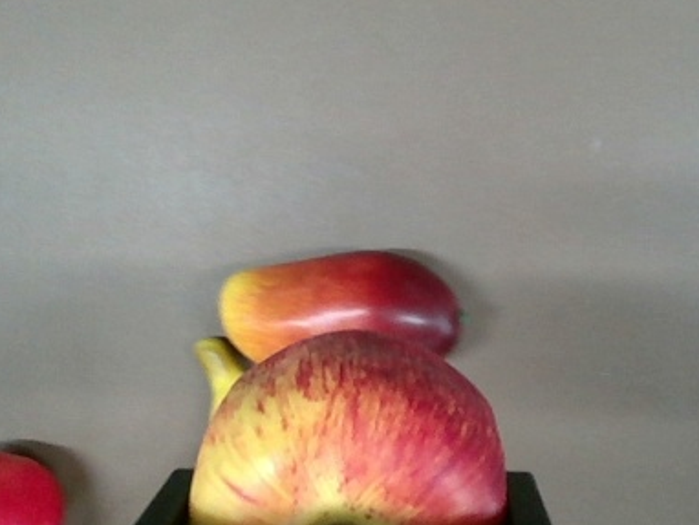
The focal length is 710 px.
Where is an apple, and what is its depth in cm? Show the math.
Position in the image: (346, 487)
Edges: (191, 510), (504, 510)
Span in the image = 504 - 191 = 313 px
Physical span ≈ 6.1 cm
Depth = focal length × physical span / span in the image = 710 × 6.1 / 313 = 13.8 cm
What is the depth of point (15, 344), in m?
0.407
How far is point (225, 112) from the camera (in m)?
0.388
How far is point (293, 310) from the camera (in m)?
0.341
